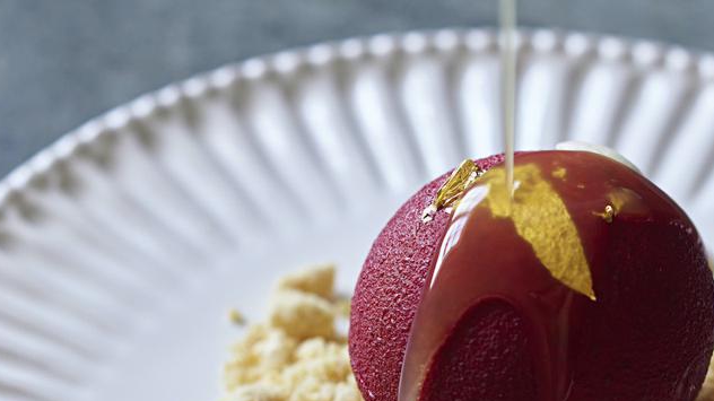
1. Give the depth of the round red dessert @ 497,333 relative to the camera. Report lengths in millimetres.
That's 377 mm.
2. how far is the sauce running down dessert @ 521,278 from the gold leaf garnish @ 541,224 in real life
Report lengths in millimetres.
Just about 11 mm.
